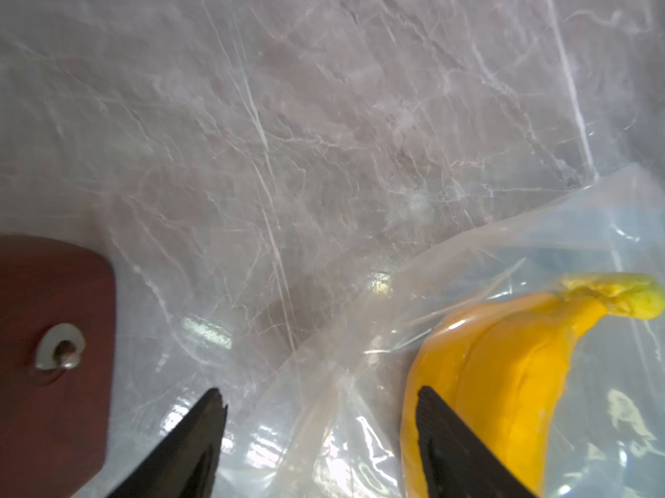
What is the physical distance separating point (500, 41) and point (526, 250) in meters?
0.124

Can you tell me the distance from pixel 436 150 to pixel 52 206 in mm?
211

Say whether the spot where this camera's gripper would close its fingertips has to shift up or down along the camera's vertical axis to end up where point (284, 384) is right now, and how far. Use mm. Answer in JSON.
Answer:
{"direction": "down", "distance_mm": 22}

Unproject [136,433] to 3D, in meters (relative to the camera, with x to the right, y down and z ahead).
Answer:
(-0.103, 0.091, 0.144)

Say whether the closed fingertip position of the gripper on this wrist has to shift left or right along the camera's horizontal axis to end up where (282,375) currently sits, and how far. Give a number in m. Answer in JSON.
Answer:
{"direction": "left", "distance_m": 0.024}

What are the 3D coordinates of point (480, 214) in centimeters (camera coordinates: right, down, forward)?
(9.0, -2.0, 17.4)

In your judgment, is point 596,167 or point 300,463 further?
point 596,167

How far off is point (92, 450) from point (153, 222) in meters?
0.106

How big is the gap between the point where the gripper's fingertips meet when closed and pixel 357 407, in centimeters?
7.8

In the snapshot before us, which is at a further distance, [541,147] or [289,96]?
[541,147]

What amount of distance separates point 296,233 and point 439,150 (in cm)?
9.8

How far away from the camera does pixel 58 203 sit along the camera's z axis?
138 mm

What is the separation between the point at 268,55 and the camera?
154 mm

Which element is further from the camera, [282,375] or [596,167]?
[596,167]

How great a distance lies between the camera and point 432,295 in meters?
0.169

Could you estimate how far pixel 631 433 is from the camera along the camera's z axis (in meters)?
0.190

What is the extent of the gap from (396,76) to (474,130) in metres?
0.056

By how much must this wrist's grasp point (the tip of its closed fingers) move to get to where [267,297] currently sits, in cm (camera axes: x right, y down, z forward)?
(-3.3, -2.4, 5.8)

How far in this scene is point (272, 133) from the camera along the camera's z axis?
15.4cm

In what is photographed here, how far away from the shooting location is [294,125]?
0.156 metres

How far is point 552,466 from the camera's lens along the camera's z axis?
0.181m

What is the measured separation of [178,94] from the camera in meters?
0.146

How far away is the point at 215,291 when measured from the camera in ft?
0.492

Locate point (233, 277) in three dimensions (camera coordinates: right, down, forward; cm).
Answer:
(-5.4, 1.4, 15.1)

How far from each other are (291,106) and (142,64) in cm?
8.1
